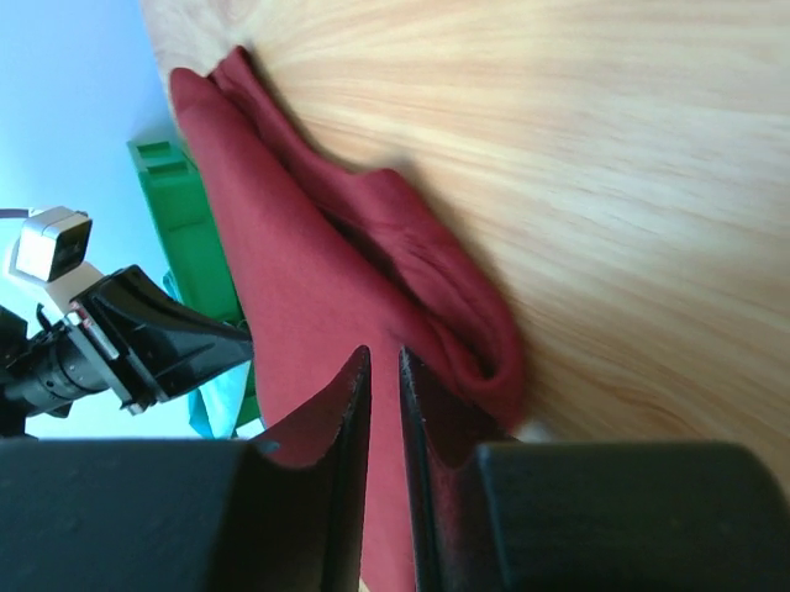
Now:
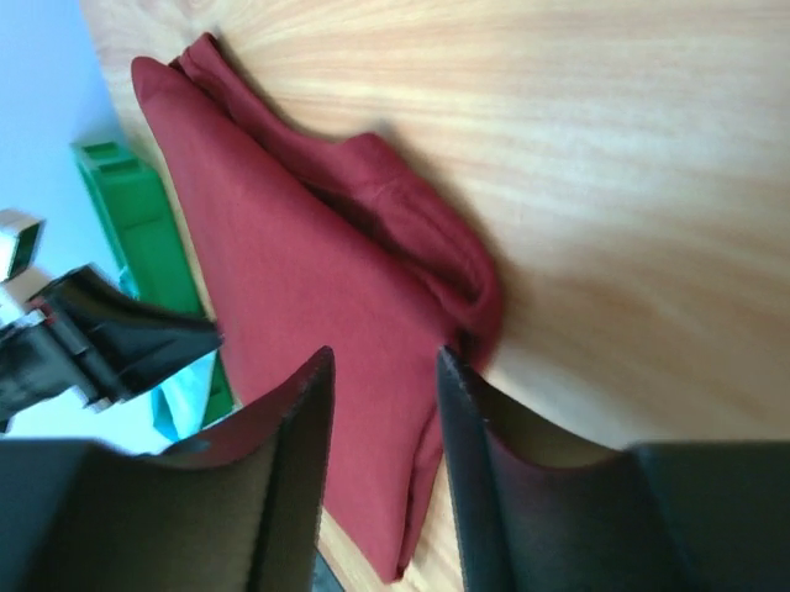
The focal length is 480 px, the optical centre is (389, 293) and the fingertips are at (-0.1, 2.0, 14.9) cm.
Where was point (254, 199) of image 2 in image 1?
[272, 223]
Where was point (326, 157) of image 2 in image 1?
[345, 187]
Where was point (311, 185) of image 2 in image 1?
[329, 213]
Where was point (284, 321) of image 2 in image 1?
[300, 351]
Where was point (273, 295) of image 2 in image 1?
[290, 328]
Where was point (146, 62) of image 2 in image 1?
[184, 73]
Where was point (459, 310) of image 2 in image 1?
[474, 379]
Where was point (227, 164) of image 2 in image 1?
[248, 185]
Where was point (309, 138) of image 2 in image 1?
[329, 166]
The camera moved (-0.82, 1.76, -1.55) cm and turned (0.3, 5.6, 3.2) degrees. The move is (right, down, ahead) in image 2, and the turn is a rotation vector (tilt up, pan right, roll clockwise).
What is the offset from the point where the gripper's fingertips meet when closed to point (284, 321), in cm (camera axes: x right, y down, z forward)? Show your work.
Same point in image 1: (300, 351)
Lens distortion: small
Without the rotation = (300, 351) rotated by (-0.3, -5.6, -3.2) degrees = (254, 361)
Disparity in y = 361 − 321 = 40 px
Pixels from centre = 361 − 293 = 68 px
Depth = (focal length × move down − pixels from centre × move ahead) / disparity = (480 × 1.76 − 68 × (-1.55)) / 40 = (844.8 − (-105.4)) / 40 = 950.2 / 40 = 23.8 cm
Right of the camera = (x − centre x) × depth / focal length = (284 − 389) × 23.8 / 480 = -5.2 cm
Down from the camera = (y − centre y) × depth / focal length = (321 − 293) × 23.8 / 480 = 1.4 cm
Offset = (right, down, depth) − fingertips = (-5.2, 1.4, 23.8) − (-0.1, 2.0, 14.9) = (-5.1, -0.6, 8.9) cm
Between the fingers? no
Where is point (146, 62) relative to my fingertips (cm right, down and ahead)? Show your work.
Same point in image 1: (184, 73)
Lens distortion: small
Without the rotation = (184, 73) rotated by (-0.3, -5.6, -3.2) degrees = (114, 79)
Disparity in x = 114 − 146 = -32 px
Pixels from centre = 114 − 389 = -275 px
Depth = (focal length × move right − pixels from centre × move ahead) / disparity = (480 × (-0.82) − (-275) × (-1.55)) / (-32) = (-393.6 − 426.25) / (-32) = -819.85 / (-32) = 25.6 cm
Right of the camera ≈ -13.2 cm
Down from the camera ≈ -12.6 cm
Offset = (right, down, depth) − fingertips = (-13.2, -12.6, 25.6) − (-0.1, 2.0, 14.9) = (-13.1, -14.6, 10.7) cm
Between the fingers? no
